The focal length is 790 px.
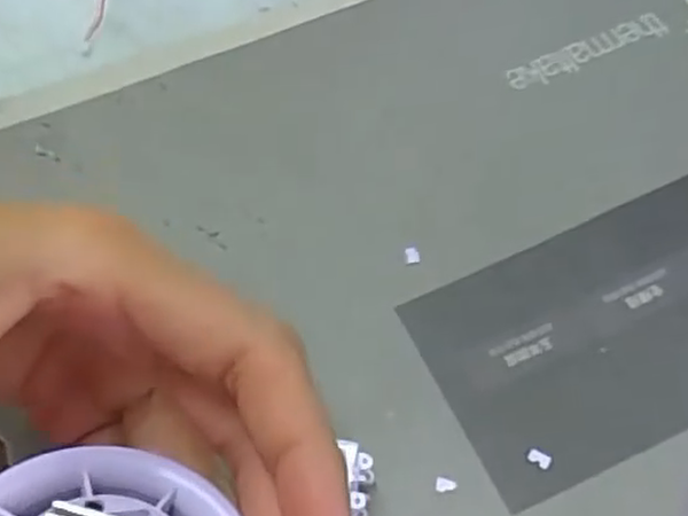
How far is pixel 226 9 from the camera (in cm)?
32.5

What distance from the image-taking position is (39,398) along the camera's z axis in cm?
18.7

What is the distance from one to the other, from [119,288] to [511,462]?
0.14 meters

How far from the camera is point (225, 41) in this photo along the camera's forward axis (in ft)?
1.02

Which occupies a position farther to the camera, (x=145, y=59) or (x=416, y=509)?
(x=145, y=59)

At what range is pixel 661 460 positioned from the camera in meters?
0.24

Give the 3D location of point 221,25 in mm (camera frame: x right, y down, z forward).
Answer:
(-51, -96, 317)

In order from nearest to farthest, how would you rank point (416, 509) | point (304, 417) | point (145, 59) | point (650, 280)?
point (304, 417) → point (416, 509) → point (650, 280) → point (145, 59)

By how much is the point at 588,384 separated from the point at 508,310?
33mm

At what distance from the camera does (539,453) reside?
9.41 inches

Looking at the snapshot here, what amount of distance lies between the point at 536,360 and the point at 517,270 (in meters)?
0.03

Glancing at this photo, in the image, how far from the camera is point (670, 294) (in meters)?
0.26

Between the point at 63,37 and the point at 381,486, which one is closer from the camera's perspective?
the point at 381,486

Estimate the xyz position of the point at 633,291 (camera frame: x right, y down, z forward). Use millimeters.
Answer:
(92, 10, 263)

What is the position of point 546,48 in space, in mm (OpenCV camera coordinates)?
(77, -81, 307)

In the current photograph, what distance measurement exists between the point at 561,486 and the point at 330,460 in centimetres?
12.0

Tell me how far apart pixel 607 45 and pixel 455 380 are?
0.491 feet

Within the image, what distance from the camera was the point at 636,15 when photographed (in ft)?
1.03

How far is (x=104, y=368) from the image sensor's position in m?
0.17

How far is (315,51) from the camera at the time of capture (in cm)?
31.1

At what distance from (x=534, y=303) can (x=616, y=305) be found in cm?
2.5

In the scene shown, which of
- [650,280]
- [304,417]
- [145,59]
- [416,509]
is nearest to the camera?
[304,417]

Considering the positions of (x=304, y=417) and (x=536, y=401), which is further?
(x=536, y=401)
